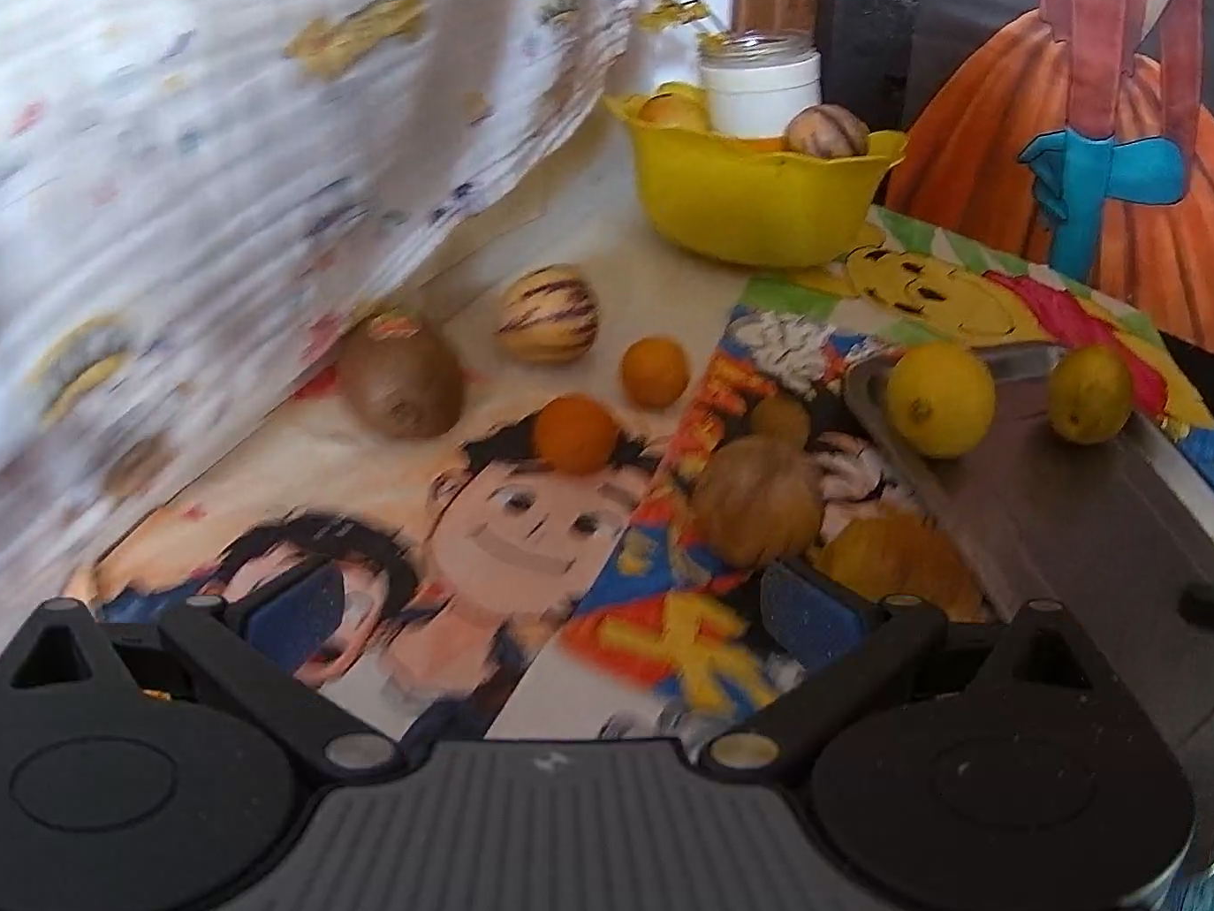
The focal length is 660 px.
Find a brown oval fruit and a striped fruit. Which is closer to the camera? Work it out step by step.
Brown oval fruit: pixel (397, 373), depth: about 25.6 cm
Striped fruit: pixel (549, 321), depth: about 30.7 cm
Comparison: 25.6 < 30.7
Closer: brown oval fruit
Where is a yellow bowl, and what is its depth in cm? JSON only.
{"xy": [731, 201], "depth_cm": 38.3}
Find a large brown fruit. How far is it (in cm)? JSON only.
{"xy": [755, 500], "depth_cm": 21.0}
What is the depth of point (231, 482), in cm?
24.1
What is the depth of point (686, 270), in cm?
42.1
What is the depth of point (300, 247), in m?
0.205
